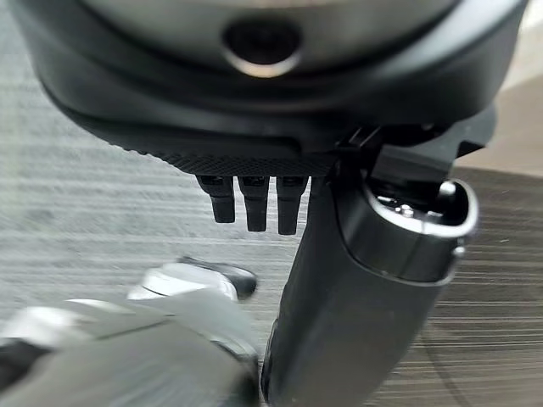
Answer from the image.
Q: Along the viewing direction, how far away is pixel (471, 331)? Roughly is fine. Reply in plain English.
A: The z-distance from the camera to pixel (471, 331) is 71 cm.
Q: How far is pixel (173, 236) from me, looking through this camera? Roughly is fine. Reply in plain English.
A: By my estimate, pixel (173, 236) is 55 cm from the camera.
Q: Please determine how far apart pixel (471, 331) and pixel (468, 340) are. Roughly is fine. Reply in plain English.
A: Pixel (471, 331) and pixel (468, 340) sit about 3 cm from each other.
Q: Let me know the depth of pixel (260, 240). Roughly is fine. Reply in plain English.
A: From where the picture was taken, pixel (260, 240) is about 59 cm away.
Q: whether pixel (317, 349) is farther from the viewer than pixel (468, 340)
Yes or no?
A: no
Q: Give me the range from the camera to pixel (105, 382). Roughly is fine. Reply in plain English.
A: Looking through the camera, pixel (105, 382) is about 12 cm away.
